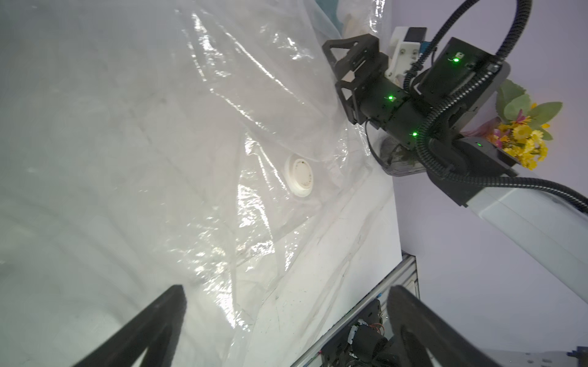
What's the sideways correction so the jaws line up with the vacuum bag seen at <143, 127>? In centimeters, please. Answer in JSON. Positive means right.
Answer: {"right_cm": -17.7}
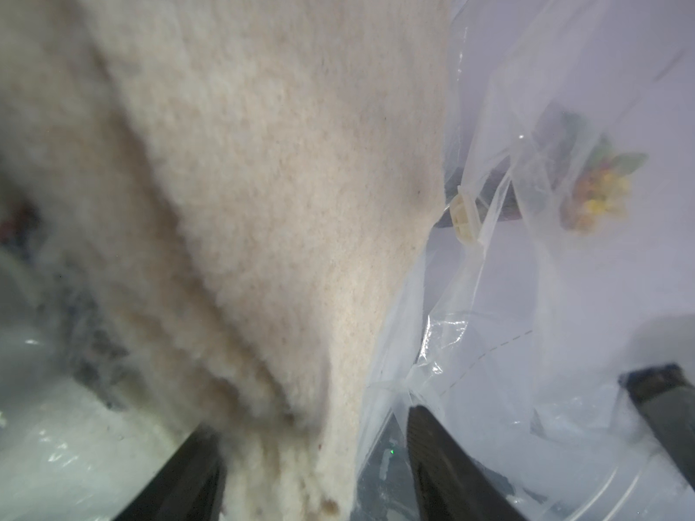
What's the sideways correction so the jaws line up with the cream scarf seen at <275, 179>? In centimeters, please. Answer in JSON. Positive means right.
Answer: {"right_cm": -1.5}
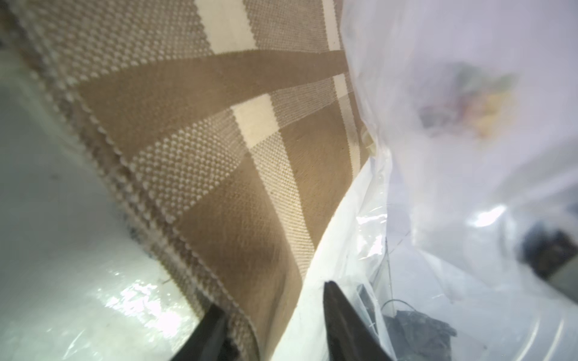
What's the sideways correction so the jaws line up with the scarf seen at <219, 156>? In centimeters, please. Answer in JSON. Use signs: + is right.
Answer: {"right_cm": -2.9}
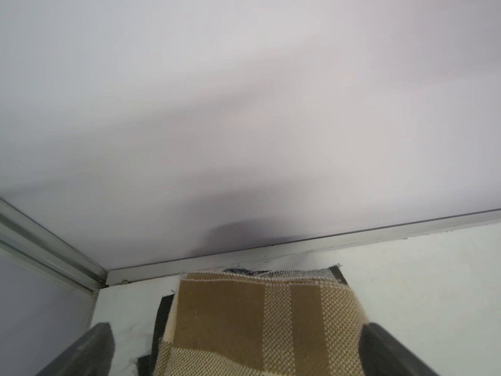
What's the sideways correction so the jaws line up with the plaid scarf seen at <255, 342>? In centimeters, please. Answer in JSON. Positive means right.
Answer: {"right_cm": 1.1}
